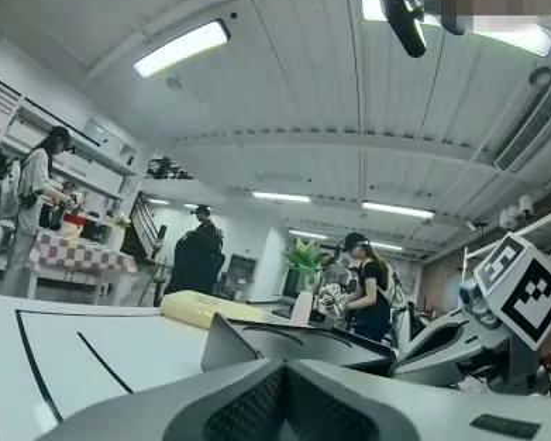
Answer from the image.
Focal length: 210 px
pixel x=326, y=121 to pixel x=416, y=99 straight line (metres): 1.11
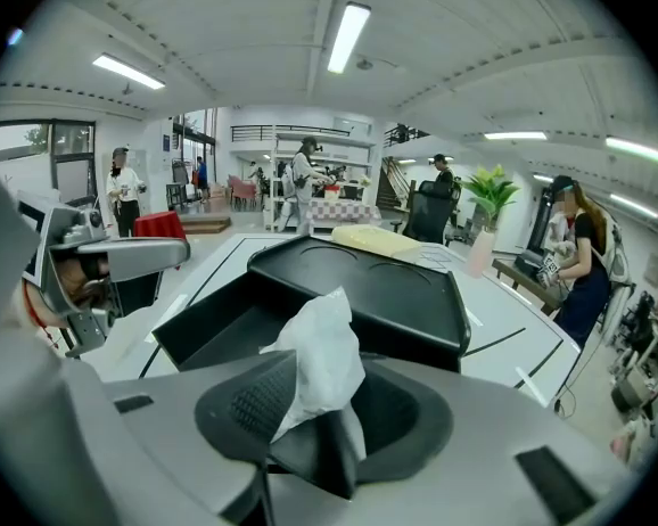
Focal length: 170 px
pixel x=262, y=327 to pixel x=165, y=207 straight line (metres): 5.44
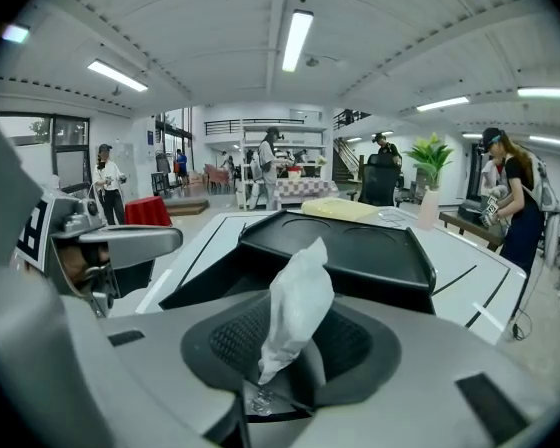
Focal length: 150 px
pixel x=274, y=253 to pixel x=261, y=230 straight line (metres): 0.07
